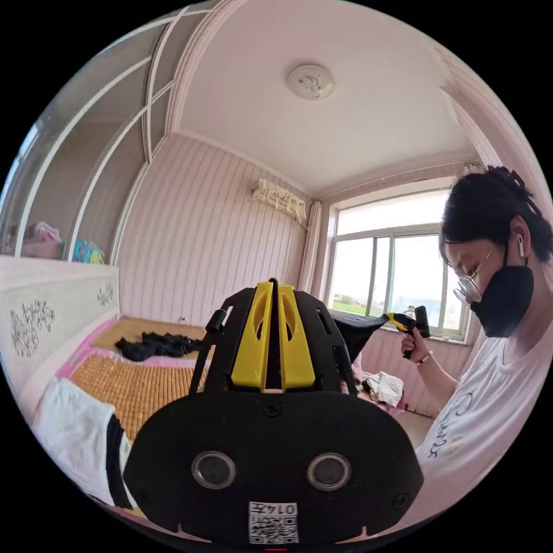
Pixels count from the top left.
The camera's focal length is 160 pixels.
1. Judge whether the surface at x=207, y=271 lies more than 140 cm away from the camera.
Yes
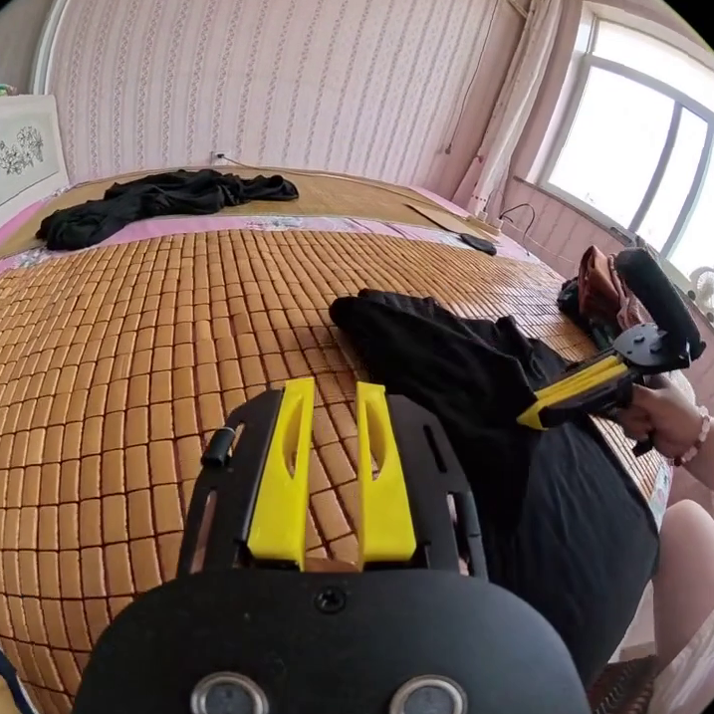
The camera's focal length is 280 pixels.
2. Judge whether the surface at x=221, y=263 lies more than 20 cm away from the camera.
Yes
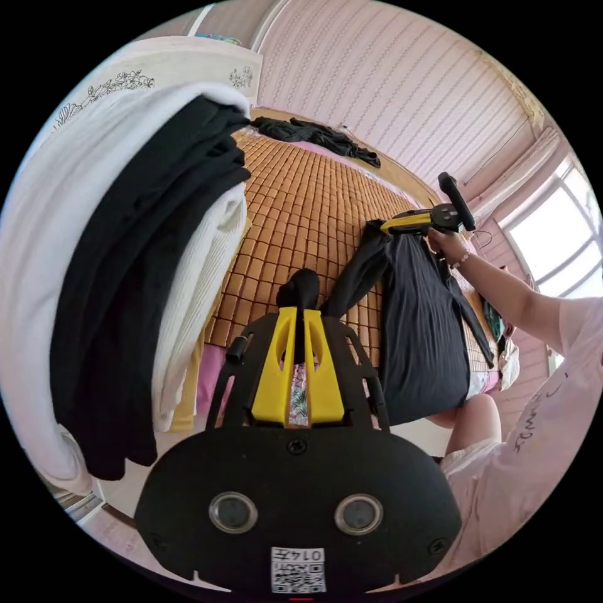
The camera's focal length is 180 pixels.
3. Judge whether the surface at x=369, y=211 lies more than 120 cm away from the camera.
No
